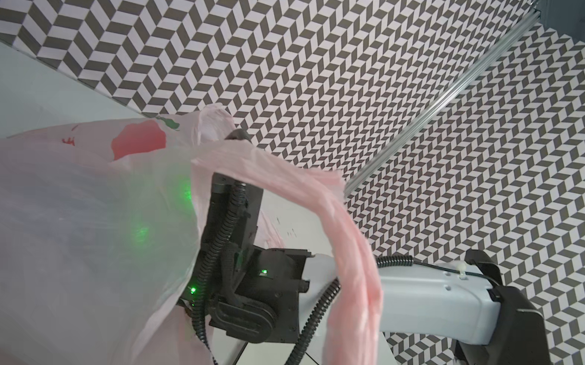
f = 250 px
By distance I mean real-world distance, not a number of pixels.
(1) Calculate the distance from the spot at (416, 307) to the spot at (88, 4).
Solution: It's about 61.4 centimeters.
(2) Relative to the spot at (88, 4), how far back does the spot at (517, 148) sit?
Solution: by 21.0 centimeters
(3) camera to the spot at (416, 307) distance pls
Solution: It's about 21.1 centimeters away.
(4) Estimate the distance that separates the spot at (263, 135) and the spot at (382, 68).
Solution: Just about 37.5 centimeters.
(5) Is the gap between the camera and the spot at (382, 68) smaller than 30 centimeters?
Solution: No.
